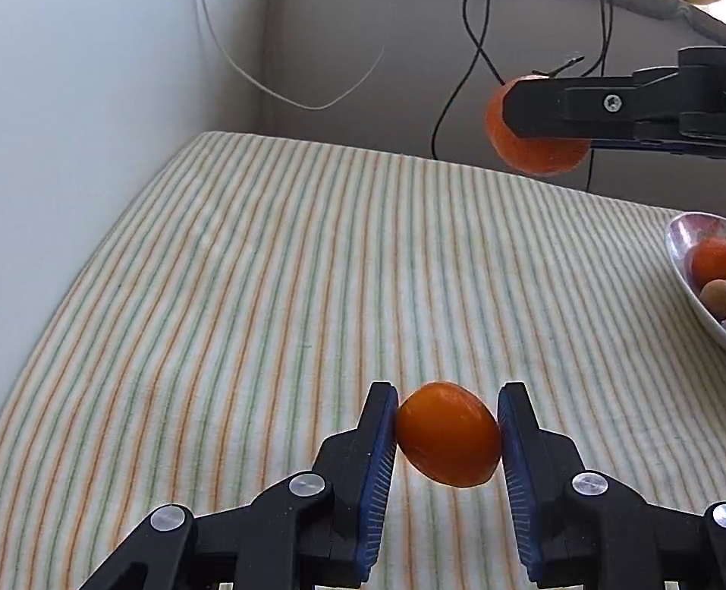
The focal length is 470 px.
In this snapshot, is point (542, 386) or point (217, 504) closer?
point (217, 504)

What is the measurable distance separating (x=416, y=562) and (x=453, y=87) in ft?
1.573

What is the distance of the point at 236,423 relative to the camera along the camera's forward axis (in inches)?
7.20

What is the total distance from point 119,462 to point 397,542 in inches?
4.45

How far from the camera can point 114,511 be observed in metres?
0.147

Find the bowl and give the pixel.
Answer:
[685,269]

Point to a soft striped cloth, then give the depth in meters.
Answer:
[276, 303], 0.235 meters

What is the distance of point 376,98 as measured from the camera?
505 mm

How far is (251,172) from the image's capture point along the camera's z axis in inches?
12.50

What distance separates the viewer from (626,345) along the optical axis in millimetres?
233

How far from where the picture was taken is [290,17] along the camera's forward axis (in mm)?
452

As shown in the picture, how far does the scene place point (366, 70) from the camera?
48.3cm

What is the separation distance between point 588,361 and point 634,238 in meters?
0.149

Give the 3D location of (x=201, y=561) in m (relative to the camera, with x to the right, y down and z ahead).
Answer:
(-0.030, 0.045, 0.067)

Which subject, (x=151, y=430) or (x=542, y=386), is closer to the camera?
(x=151, y=430)

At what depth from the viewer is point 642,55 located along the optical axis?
0.422 meters

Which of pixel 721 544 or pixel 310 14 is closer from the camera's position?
pixel 721 544

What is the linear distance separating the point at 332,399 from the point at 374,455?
0.352ft

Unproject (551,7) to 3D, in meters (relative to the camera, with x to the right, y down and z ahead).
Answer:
(0.191, -0.312, 0.405)
